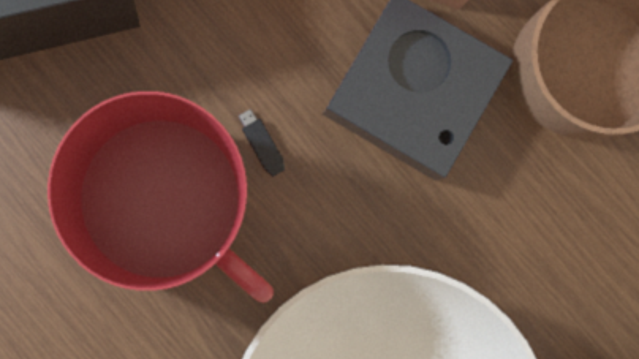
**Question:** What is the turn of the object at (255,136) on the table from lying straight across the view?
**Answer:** 61°

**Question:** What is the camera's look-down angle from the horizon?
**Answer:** 84°

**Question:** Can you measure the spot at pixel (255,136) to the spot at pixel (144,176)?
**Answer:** 6.4 cm

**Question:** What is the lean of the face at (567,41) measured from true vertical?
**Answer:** 90°

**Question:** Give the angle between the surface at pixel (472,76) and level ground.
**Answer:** 0°

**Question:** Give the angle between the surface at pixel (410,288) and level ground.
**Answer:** 58°

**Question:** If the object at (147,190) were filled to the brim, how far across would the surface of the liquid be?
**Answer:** 8.8 cm

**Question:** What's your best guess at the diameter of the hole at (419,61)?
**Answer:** 3.4 cm

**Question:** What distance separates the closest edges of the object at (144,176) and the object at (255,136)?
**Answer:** 1.4 cm

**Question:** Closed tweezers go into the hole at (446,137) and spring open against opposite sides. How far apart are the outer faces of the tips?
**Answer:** 0.8 cm

